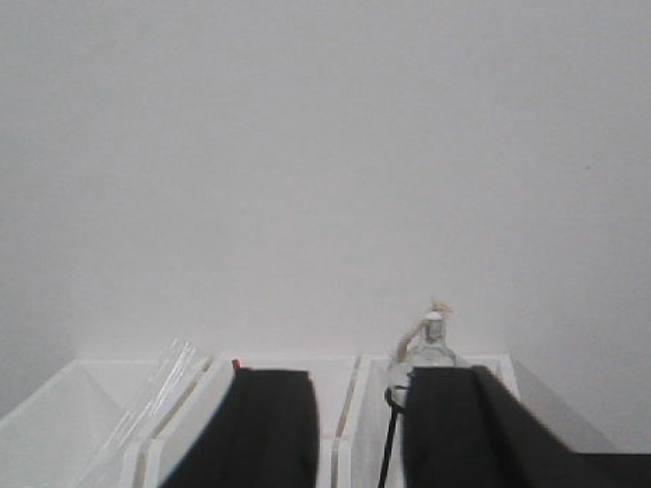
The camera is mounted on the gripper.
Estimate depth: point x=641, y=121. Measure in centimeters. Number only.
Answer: 63.7
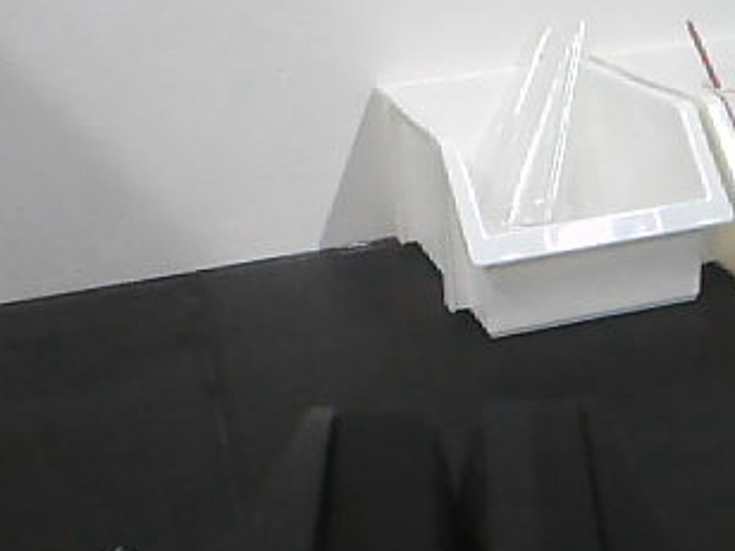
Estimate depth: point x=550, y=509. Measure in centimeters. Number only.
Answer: 9.5
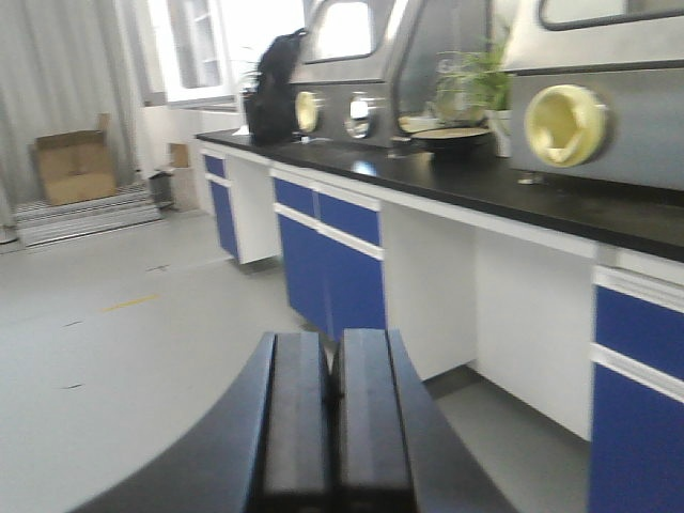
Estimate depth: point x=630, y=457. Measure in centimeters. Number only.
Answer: 88.0
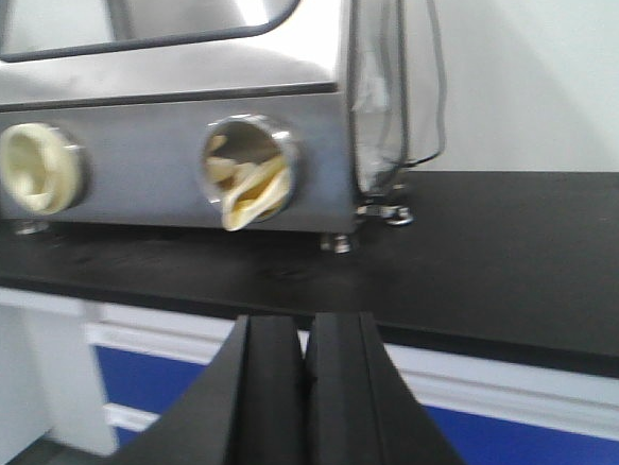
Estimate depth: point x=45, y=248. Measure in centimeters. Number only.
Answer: 87.3
